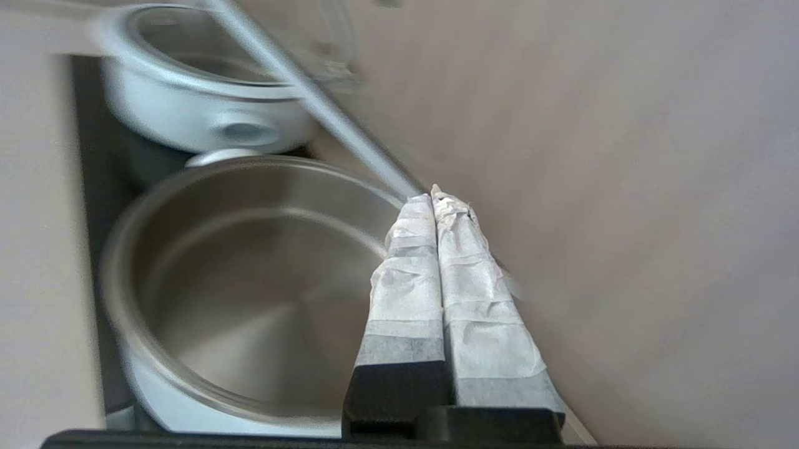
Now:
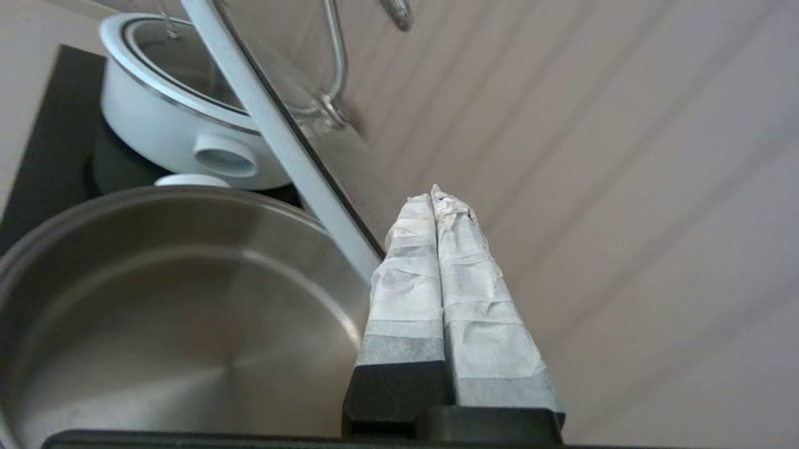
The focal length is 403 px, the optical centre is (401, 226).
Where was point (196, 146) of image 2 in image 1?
[215, 124]
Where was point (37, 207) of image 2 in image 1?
[98, 207]
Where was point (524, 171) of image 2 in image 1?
[518, 87]
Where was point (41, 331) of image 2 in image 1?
[148, 299]
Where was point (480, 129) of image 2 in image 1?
[471, 54]
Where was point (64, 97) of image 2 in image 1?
[80, 104]
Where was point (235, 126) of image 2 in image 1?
[244, 99]
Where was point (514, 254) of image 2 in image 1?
[520, 164]
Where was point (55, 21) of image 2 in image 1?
[41, 29]
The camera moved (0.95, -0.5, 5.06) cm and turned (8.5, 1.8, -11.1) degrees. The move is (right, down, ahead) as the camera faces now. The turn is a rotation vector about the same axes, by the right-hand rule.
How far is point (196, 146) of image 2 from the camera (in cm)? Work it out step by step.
Match in image 1: (215, 124)
Lens distortion: small
Corrected for the turn = (215, 124) rotated by (-8.5, -1.8, 11.1) degrees = (223, 150)
Parallax in x = 223 - 196 = 27 px
Pixels from centre = 223 - 401 = -178 px
Depth = (focal length * move right - pixels from centre * move ahead) / parallax = (403 * 0.95 - (-178) * 5.06) / 27 = (382.85 - (-900.68)) / 27 = 1283.53 / 27 = 47.5 cm
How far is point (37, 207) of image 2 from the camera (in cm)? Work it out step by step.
Match in image 1: (98, 207)
Lens distortion: small
Corrected for the turn = (98, 207) rotated by (-8.5, -1.8, 11.1) degrees = (84, 206)
Parallax in x = 84 - 37 = 47 px
Pixels from centre = 84 - 401 = -317 px
Depth = (focal length * move right - pixels from centre * move ahead) / parallax = (403 * 0.95 - (-317) * 5.06) / 47 = (382.85 - (-1604.02)) / 47 = 1986.87 / 47 = 42.3 cm
